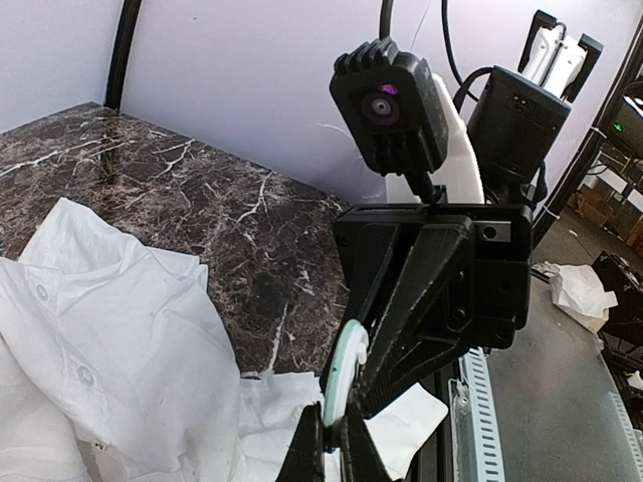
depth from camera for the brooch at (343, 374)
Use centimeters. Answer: About 9.0 centimeters.
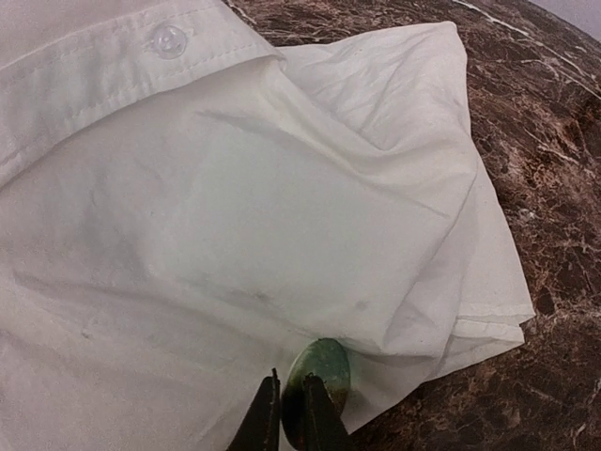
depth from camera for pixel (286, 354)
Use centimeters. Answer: About 12.9 centimeters.
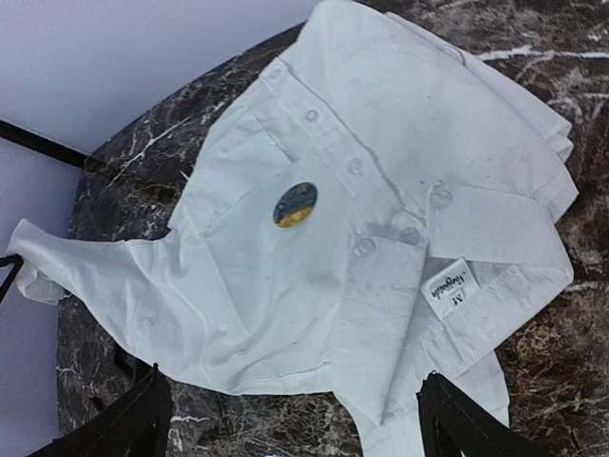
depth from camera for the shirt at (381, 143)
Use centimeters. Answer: About 21.9 centimeters.
